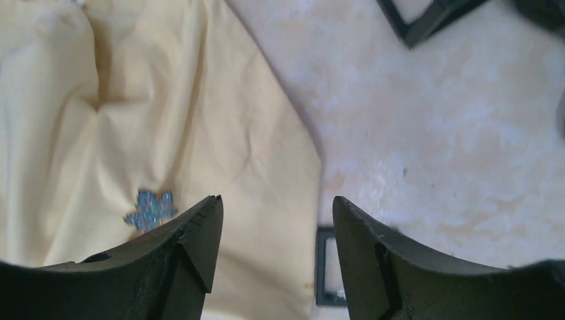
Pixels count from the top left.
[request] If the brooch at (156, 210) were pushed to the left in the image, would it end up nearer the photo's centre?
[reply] no
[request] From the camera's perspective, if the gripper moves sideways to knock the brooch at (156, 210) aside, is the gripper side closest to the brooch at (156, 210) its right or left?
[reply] left
